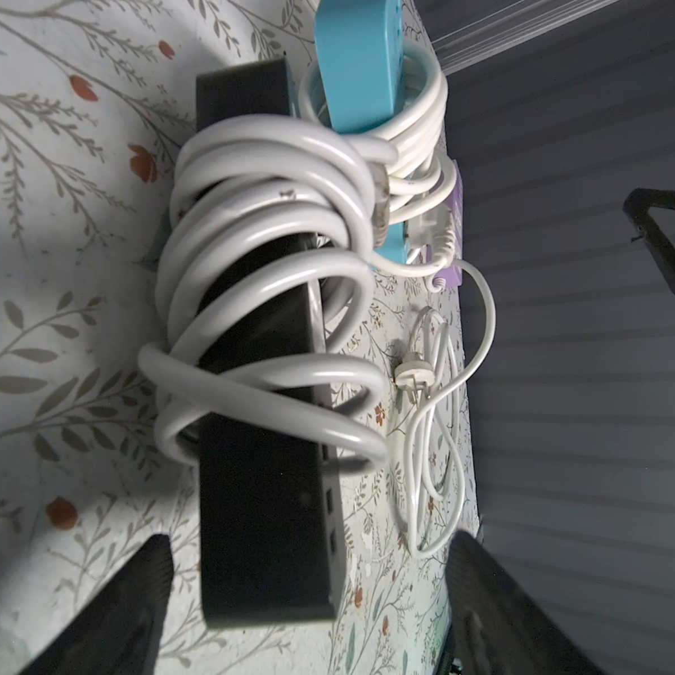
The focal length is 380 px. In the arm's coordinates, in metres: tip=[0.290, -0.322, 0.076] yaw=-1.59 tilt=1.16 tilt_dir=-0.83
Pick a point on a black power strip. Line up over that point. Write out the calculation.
Black power strip: pixel (265, 526)
Where the gripper would land: (308, 551)
Gap right in the image ≈ -0.012 m
Gap up in the image ≈ 0.008 m
Image right, in the arm's axes = (cos(yaw), sin(yaw)) = (cos(-1.59), sin(-1.59)) = (-0.019, -1.000)
Image up, in the arm's axes = (-sin(yaw), cos(yaw)) = (1.000, -0.019)
Move = gap right · image right + gap up · image up = -0.012 · (-0.019, -1.000) + 0.008 · (1.000, -0.019) = (0.008, 0.012) m
New position = tip + move = (0.290, -0.322) + (0.008, 0.012) = (0.298, -0.310) m
Length of the move = √(0.008² + 0.012²) = 0.014 m
Already lined up (within 0.02 m)? 0.014 < 0.02, so yes
